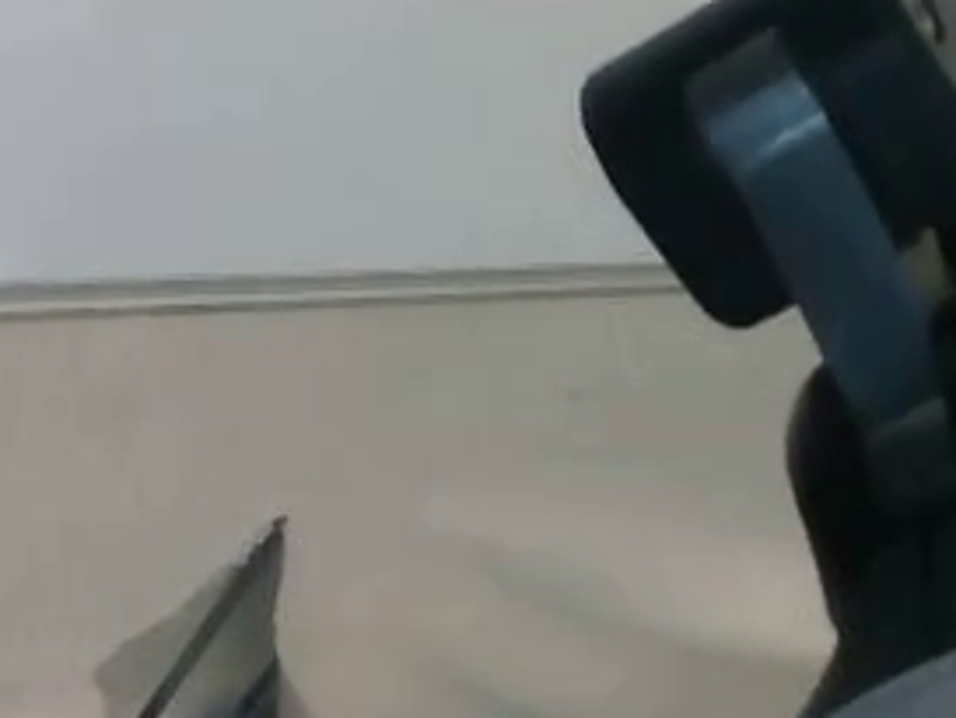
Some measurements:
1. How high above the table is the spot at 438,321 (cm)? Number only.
0.0
